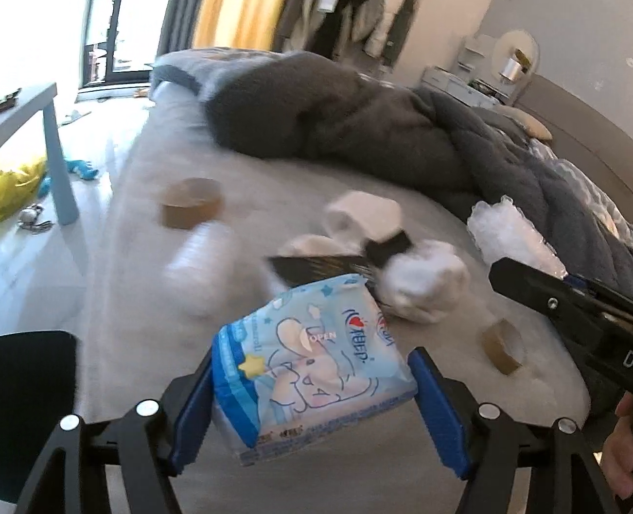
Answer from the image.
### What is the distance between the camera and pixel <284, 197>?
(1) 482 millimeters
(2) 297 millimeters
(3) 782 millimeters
2

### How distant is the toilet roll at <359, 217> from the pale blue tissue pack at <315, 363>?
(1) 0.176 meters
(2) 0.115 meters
1

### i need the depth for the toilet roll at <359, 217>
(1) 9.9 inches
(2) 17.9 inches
1

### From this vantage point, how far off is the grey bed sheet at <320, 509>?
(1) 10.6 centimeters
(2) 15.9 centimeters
1

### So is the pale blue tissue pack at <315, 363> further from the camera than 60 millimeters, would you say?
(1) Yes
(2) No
1

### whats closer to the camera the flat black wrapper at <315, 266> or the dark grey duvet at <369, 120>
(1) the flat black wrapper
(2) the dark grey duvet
1

